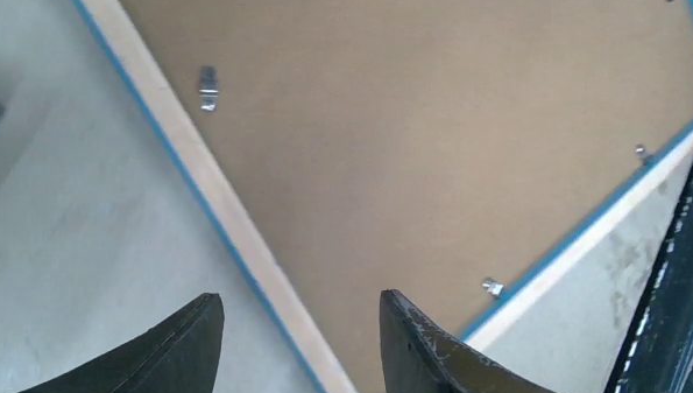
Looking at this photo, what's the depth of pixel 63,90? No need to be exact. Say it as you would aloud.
Twenty-three centimetres.
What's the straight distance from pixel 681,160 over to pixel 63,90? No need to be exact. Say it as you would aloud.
Forty-six centimetres.
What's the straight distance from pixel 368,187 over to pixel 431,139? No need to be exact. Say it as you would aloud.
Five centimetres.
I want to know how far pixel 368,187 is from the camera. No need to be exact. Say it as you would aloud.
Twenty-nine centimetres.
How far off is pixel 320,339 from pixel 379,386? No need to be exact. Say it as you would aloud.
Five centimetres.
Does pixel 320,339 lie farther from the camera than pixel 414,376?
Yes.
